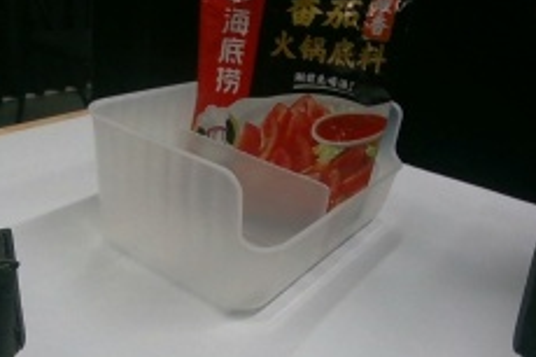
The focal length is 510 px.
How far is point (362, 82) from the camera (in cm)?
34.5
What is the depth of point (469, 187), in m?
0.538
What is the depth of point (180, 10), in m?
1.416
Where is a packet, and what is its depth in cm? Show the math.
Pixel: (301, 12)
Opposite edges: (198, 73), (385, 81)
Size in pixels = sqrt((385 - 198)**2 + (81 - 73)**2) = 187 px
True size ~ 13.1 cm
Distance = focal length * true size / size in pixels = 510 * 13.1 / 187 = 35.7 cm
